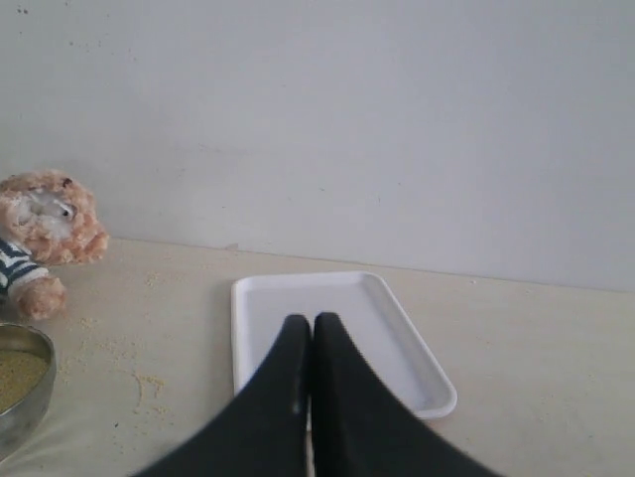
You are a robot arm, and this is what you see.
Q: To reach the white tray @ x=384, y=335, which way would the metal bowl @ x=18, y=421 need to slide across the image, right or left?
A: right
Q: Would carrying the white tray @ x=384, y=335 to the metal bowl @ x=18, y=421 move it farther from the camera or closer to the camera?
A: closer
